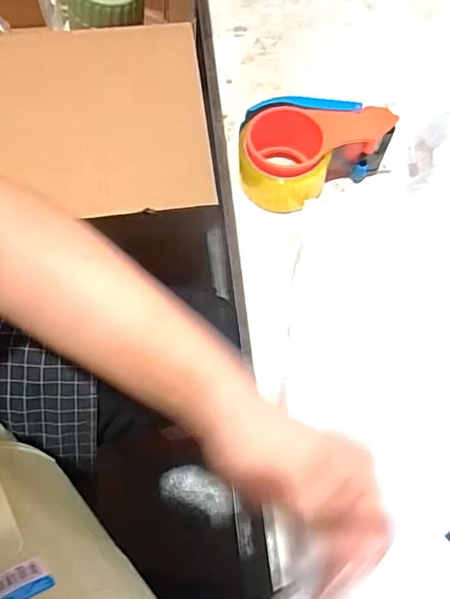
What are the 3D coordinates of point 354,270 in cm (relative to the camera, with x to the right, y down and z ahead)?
(14.0, -2.2, 54.4)

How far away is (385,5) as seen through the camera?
2.267 ft

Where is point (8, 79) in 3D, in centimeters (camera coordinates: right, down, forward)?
(-27.2, -26.2, 65.5)

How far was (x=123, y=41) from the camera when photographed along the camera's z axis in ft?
2.04

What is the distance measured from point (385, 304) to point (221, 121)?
28.0 centimetres

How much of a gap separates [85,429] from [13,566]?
223 millimetres

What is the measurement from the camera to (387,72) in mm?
631

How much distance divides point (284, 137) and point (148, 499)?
792mm

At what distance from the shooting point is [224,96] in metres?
0.61

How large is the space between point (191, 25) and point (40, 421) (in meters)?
0.47

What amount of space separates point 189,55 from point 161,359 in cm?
46.8

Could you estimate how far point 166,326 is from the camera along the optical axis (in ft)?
0.97

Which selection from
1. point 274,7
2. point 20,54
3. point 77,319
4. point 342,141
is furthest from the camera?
point 274,7

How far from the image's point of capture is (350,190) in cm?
56.2

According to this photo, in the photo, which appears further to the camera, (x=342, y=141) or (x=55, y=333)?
(x=342, y=141)

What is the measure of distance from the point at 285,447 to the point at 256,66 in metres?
0.53

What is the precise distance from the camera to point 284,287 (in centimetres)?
56.8

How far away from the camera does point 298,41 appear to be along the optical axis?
0.66m

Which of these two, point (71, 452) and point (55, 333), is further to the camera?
point (71, 452)

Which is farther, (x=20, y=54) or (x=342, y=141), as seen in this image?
(x=20, y=54)

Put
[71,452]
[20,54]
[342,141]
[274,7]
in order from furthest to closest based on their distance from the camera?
[274,7], [20,54], [342,141], [71,452]

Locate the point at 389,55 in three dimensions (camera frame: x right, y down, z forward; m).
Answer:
(0.197, -0.280, 0.643)

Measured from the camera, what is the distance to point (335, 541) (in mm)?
235
